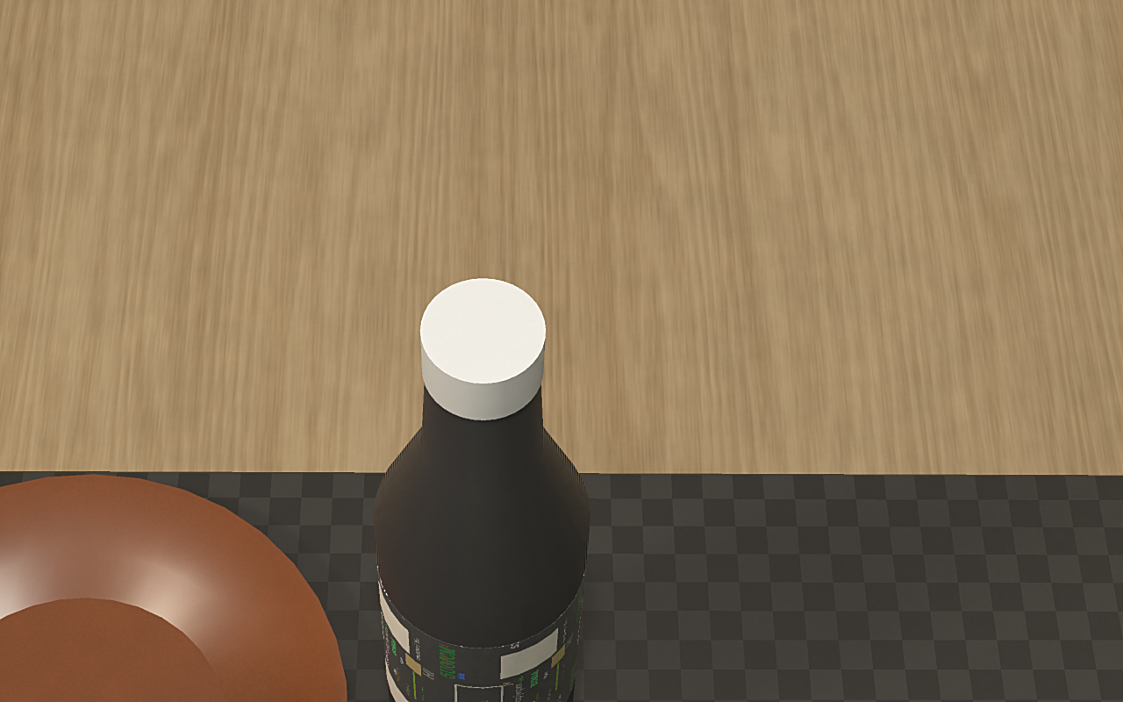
### If you measured from the camera, would the bottle @ x=482, y=516 or the surface at x=214, y=612 be closer?
bottle @ x=482, y=516

### If you measured from the camera, would the surface at x=294, y=214 or the surface at x=96, y=679 be closer?
surface at x=96, y=679

### If you measured from the camera, would the surface at x=382, y=577 or the surface at x=223, y=553 be closer?
surface at x=382, y=577

### If you measured from the camera, would the surface at x=454, y=603 or the surface at x=838, y=691 be closer?
surface at x=454, y=603

### How far off is the bottle @ x=482, y=516 from the surface at x=294, y=214? I need it in centimeters. Just the number.
137.8

### Find the distance between the surface at x=223, y=553 and the surface at x=96, y=679. I need it in centimeters. Just the number.
5.8

